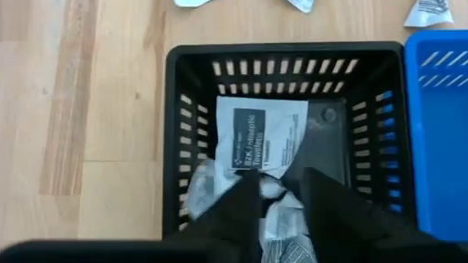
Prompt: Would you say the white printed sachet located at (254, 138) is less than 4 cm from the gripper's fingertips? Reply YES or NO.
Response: NO.

